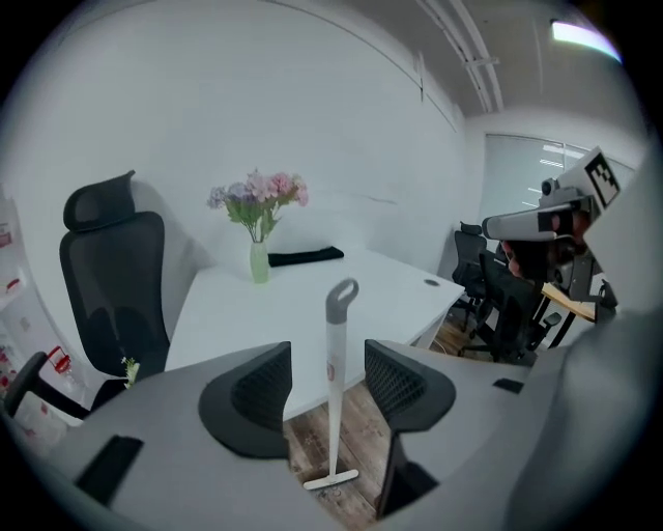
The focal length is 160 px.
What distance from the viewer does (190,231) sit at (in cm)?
46.1

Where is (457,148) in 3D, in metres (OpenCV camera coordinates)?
(1.591, -1.454, 1.347)

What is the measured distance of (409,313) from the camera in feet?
1.226

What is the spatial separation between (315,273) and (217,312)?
1.136 feet

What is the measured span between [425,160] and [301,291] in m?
1.440

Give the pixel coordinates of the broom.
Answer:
(341, 302)

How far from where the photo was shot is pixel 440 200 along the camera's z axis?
139.6 cm

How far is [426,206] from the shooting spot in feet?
4.128

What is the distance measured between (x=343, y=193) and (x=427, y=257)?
53.25 inches

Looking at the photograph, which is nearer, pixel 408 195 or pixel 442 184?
pixel 408 195

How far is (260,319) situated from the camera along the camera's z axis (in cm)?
31.8

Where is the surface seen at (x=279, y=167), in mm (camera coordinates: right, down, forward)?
(-205, -398, 559)

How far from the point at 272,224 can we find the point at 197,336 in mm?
325

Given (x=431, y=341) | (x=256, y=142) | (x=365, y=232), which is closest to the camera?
(x=256, y=142)

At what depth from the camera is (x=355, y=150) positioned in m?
0.709

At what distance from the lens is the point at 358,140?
0.694 meters

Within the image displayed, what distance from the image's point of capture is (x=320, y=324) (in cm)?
32.7

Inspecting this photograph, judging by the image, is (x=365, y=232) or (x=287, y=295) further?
(x=365, y=232)
